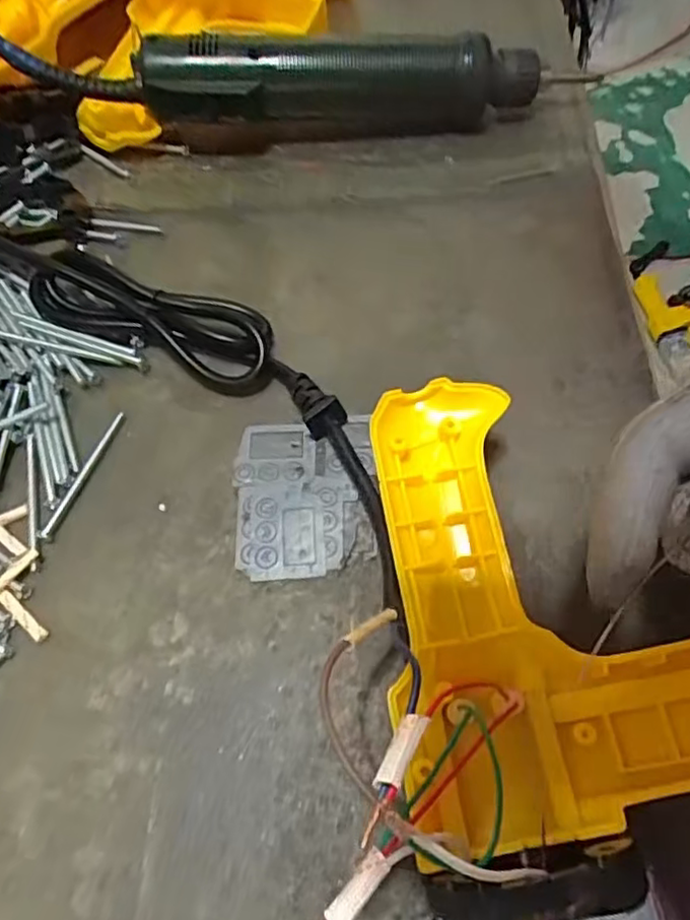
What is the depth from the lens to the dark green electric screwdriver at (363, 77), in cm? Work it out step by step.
Edges: (138, 83), (544, 80)
Actual span parallel to the image plane ≈ 22.9 cm
Apparent span = √((544 − 138)² + (83 − 80)²) = 406 px
Focal length ≈ 640 px
Depth = focal length × actual span ÷ apparent span = 640 × 22.9 ÷ 406 = 36.1 cm
